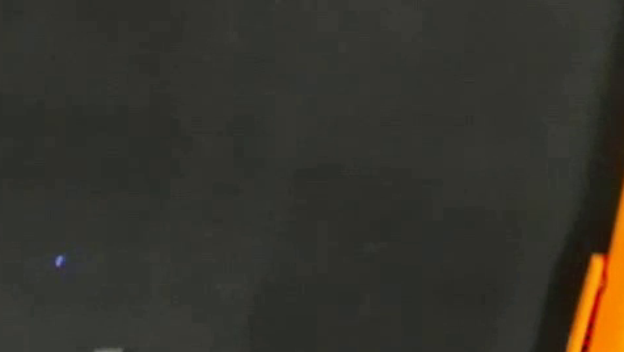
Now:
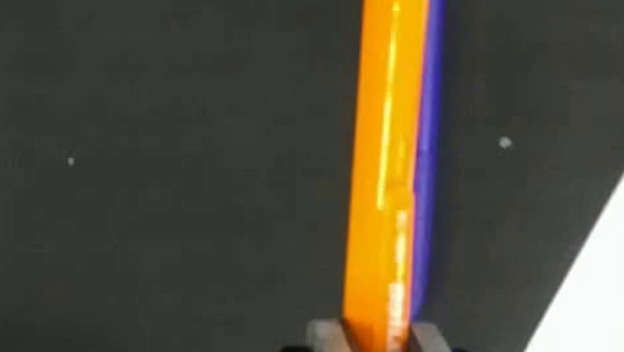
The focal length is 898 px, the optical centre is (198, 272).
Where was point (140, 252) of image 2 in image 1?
out of view
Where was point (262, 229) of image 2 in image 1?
out of view
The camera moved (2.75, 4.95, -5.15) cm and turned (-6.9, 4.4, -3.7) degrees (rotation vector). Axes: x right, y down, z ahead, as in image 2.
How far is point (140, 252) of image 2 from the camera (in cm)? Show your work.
In image 1: out of view, so can't triangulate
Estimated depth ≈ 26.2 cm
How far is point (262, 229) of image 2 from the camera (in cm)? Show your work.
In image 1: out of view, so can't triangulate
Estimated depth ≈ 25.6 cm
